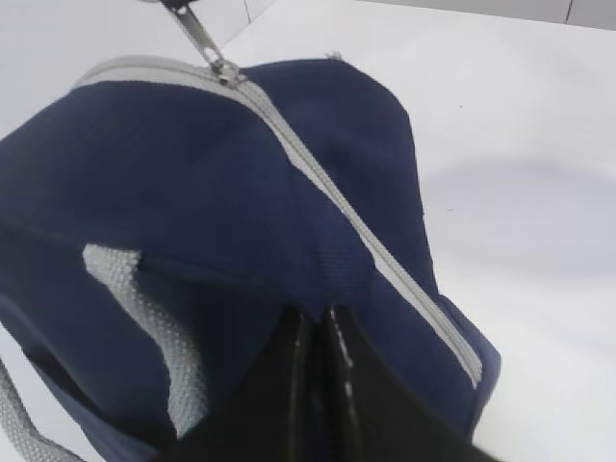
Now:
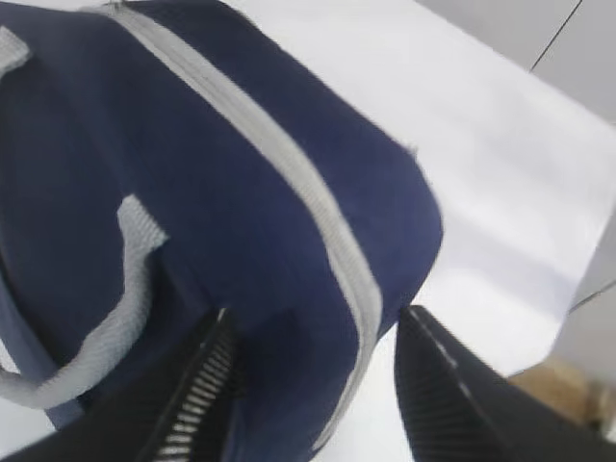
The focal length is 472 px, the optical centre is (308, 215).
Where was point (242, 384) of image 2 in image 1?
moved
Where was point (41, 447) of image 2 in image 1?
on the gripper
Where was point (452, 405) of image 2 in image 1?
on the gripper
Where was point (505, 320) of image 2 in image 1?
[606, 324]
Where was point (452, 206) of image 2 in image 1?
[501, 213]
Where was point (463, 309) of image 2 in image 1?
[550, 327]
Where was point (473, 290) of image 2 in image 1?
[555, 300]
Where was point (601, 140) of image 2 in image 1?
out of view
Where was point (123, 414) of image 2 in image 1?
on the gripper
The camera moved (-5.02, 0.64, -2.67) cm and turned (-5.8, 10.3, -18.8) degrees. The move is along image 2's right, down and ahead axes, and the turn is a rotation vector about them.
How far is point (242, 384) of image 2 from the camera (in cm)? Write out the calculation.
In image 1: it moved, so can't triangulate
Depth by eye ≈ 11.6 cm
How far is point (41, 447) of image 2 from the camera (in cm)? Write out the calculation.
In image 1: it moves with the camera, so can't triangulate
Depth by eye ≈ 6.3 cm
